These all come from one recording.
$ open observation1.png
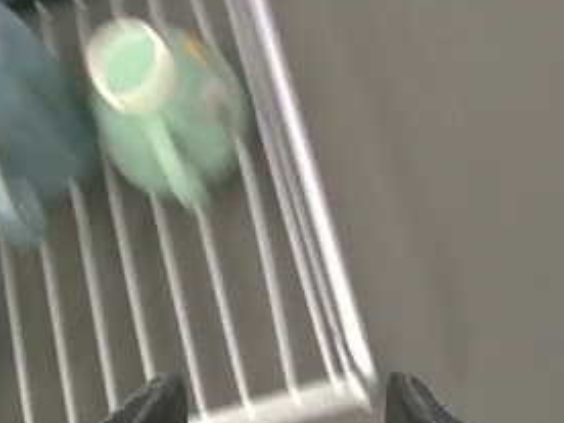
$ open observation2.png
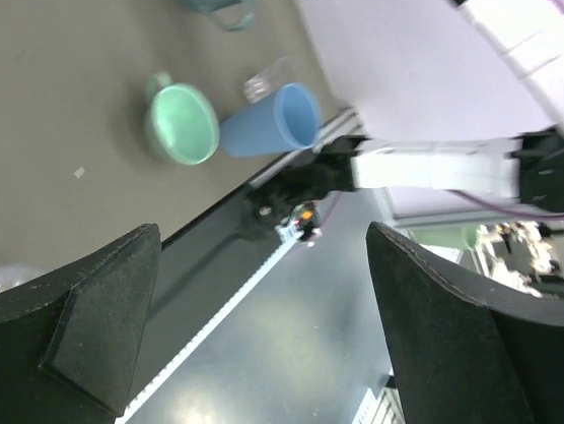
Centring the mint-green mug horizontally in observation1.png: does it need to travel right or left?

right

